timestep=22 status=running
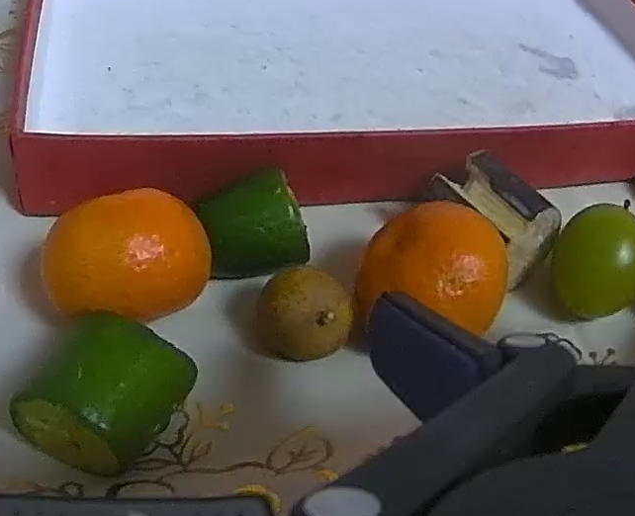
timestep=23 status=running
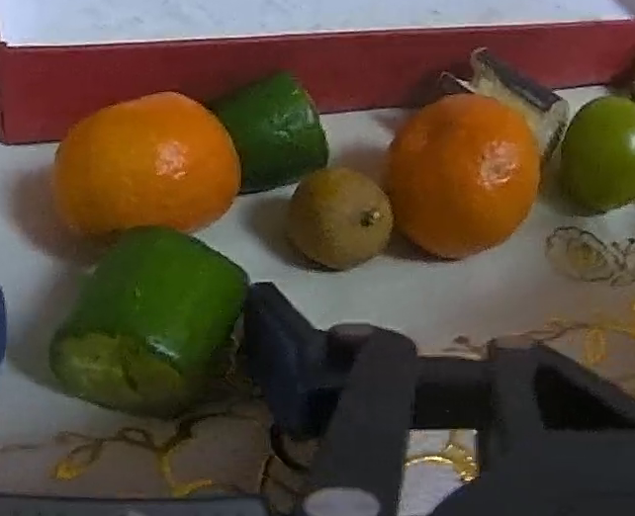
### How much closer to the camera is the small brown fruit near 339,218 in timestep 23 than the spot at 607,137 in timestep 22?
3.2 inches

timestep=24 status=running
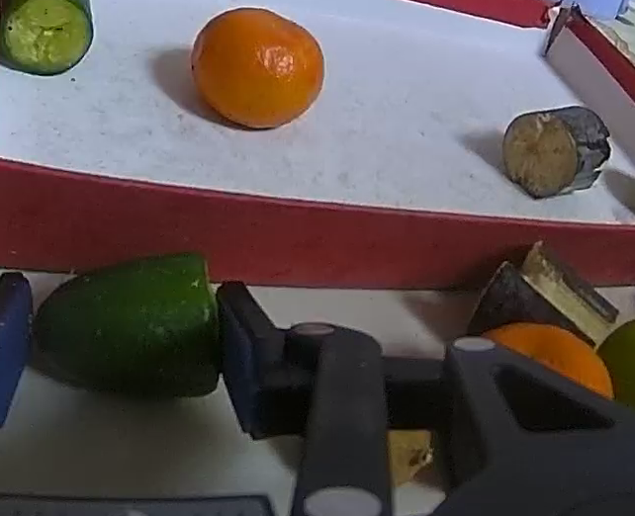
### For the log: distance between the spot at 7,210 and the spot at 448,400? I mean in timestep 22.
6.8 inches

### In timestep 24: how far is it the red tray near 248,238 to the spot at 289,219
0.4 inches

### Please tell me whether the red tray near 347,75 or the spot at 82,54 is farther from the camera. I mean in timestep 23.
the red tray near 347,75

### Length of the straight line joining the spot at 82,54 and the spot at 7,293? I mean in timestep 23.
2.7 inches

